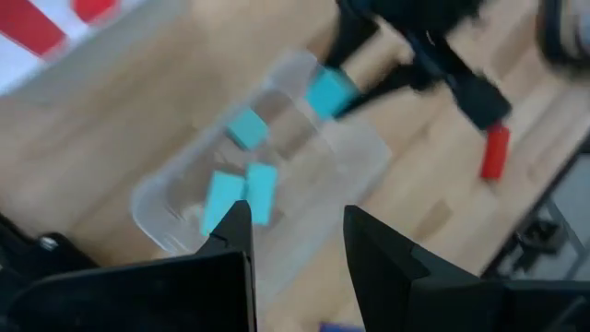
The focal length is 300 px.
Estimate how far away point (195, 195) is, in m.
0.30
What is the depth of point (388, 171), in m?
0.38
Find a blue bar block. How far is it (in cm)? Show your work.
Pixel: (333, 90)
Edges: (314, 108), (345, 76)
Size in pixels = sqrt((345 - 314)^2 + (108 - 76)^2) = 45 px
Actual size: about 3.5 cm
Distance from the camera = focal length * actual size / size in pixels = 300 * 3.5 / 45 = 23.3 cm
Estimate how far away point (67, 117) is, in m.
0.27
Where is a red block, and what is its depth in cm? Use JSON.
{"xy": [35, 26], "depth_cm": 23.9}
